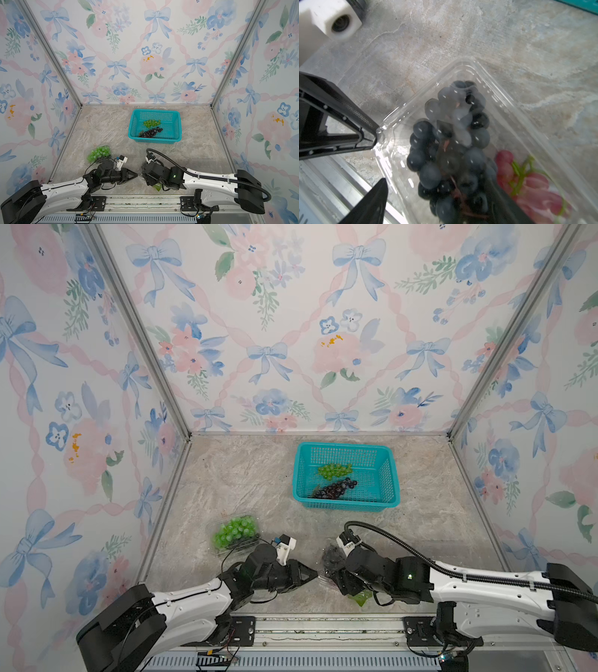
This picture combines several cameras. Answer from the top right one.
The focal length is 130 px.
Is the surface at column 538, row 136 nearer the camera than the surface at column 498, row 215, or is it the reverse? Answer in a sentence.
Comparing the surface at column 538, row 136 with the surface at column 498, row 215, the nearer to the camera is the surface at column 498, row 215.
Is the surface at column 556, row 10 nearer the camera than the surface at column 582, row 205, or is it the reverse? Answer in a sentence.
Comparing the surface at column 556, row 10 with the surface at column 582, row 205, the nearer to the camera is the surface at column 582, row 205.
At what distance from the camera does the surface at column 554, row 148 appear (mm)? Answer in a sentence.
The picture puts the surface at column 554, row 148 at a depth of 173mm.
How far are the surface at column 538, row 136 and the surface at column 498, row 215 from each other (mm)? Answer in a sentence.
The surface at column 538, row 136 and the surface at column 498, row 215 are 129mm apart.
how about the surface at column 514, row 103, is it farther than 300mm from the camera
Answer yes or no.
No.
